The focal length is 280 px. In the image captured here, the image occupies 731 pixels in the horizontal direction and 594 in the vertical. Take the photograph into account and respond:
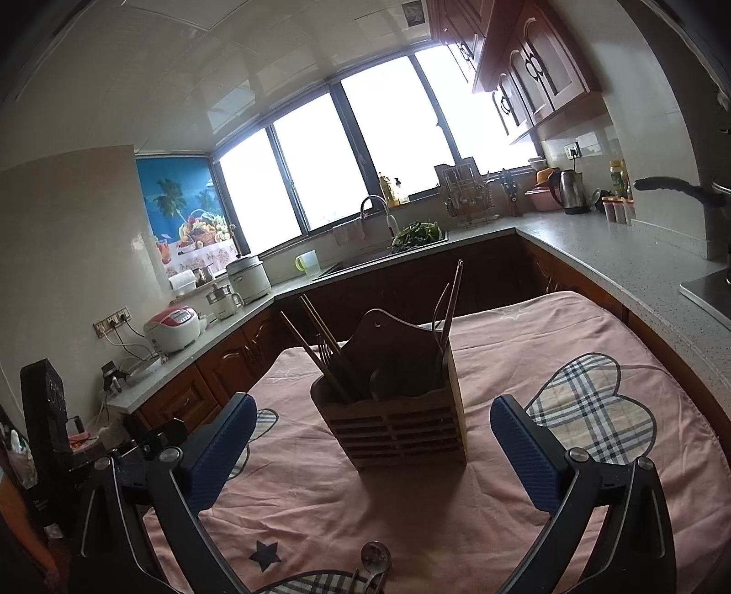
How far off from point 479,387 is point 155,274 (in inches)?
74.83

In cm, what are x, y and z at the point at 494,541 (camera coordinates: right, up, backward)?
(11.2, -20.7, -17.4)

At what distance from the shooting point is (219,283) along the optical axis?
1721mm

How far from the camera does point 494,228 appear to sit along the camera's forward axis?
130.4cm

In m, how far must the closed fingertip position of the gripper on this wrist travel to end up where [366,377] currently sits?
0.200

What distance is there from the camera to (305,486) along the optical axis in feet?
1.048

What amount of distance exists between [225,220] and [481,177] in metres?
2.212

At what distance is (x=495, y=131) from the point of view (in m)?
1.604

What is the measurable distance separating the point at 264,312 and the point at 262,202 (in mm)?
1263

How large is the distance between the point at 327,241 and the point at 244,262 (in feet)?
2.106

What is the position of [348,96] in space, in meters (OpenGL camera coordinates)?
(-0.186, 1.738, -1.760)

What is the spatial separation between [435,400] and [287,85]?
241.1 cm

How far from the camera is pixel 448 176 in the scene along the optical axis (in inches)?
59.22

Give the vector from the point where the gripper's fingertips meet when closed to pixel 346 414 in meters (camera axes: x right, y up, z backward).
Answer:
(-0.028, -0.072, -0.159)

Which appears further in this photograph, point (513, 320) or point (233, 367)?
point (233, 367)

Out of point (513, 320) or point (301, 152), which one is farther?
point (301, 152)

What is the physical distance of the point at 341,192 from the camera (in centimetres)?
210.2

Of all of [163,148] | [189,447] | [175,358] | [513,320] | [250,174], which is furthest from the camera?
[250,174]

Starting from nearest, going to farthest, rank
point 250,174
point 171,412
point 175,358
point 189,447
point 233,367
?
point 189,447, point 171,412, point 175,358, point 233,367, point 250,174

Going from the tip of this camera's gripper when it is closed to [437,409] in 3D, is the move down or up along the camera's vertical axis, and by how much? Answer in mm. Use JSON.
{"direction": "down", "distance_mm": 57}

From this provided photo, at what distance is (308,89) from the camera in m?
1.737

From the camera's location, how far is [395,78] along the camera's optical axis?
1.620m

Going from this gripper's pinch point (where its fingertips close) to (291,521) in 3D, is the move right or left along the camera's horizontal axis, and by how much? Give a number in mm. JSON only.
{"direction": "left", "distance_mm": 99}

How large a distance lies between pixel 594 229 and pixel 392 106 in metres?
1.746

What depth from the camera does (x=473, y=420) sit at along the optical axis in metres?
0.343

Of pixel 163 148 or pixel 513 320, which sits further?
pixel 163 148

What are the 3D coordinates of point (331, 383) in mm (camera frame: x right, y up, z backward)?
(-46, -79, -311)
